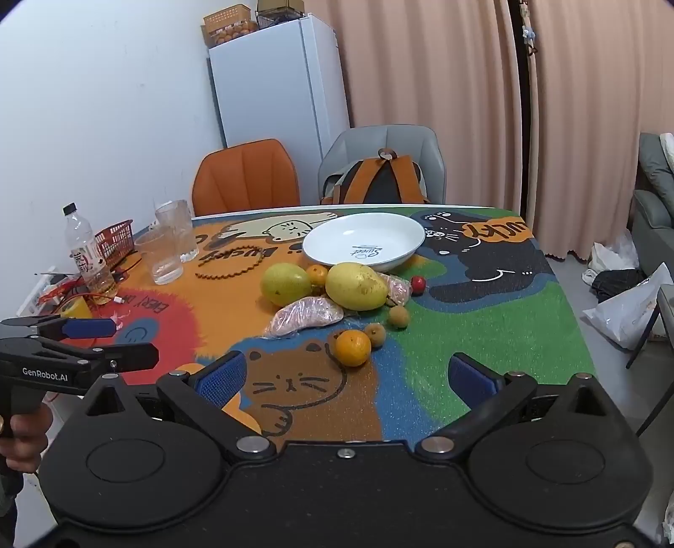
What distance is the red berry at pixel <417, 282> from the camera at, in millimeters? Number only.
425

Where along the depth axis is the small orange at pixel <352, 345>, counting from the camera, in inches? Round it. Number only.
13

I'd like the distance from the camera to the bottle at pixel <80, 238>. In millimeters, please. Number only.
463

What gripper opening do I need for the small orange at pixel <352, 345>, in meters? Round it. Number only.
0.04

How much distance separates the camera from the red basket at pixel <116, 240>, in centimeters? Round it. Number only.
71

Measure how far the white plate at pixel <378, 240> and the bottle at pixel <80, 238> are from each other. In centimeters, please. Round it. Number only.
60

